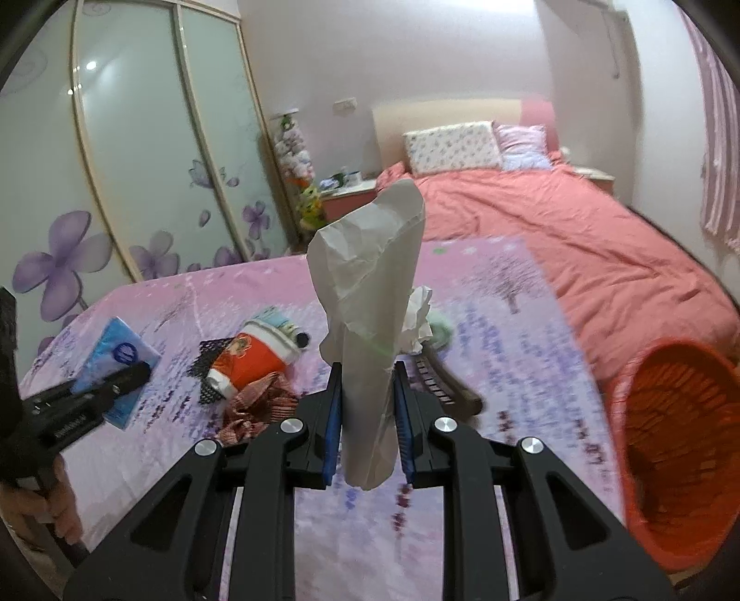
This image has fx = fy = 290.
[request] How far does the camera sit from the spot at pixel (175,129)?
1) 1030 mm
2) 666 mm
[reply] 1
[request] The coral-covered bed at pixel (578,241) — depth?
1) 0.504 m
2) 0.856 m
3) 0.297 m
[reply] 2
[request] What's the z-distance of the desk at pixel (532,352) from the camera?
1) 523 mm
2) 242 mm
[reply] 2
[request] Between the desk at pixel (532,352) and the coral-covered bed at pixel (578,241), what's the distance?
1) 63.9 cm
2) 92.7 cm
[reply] 2
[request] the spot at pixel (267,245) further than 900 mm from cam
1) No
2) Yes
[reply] 2
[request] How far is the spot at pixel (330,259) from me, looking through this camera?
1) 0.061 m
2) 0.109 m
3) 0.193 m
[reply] 2
